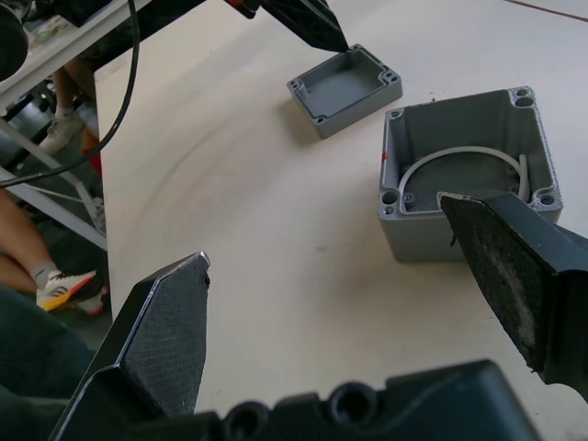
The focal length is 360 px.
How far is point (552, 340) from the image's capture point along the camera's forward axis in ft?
0.215

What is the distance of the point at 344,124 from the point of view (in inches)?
10.71

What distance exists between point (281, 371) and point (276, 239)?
0.085 metres

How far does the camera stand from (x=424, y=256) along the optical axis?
183 millimetres

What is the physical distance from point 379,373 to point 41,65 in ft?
3.151

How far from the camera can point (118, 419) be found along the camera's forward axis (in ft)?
0.211

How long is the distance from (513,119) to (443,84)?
97 millimetres

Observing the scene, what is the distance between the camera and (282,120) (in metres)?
0.314

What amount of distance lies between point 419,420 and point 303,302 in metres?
0.157

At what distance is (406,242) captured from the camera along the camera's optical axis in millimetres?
175

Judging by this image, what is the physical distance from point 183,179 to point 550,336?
0.305 m

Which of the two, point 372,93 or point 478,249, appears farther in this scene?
point 372,93

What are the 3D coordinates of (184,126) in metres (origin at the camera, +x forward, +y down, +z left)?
(0.378, -0.097, 0.117)

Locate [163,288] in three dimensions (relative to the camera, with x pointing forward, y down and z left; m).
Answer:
(0.084, 0.017, 0.031)

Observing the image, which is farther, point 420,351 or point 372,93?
point 372,93

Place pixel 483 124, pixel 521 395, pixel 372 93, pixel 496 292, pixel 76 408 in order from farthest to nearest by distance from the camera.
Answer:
pixel 372 93
pixel 483 124
pixel 521 395
pixel 496 292
pixel 76 408

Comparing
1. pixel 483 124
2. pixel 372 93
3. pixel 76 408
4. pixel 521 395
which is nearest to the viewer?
pixel 76 408

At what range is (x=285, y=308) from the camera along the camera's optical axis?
203 mm

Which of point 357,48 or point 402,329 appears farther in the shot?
point 357,48

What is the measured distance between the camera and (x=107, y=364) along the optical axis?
64 millimetres

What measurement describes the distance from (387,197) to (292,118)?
16.2cm

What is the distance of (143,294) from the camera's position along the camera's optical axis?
8.0 centimetres

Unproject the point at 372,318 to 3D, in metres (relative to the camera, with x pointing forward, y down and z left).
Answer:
(0.179, 0.050, -0.039)
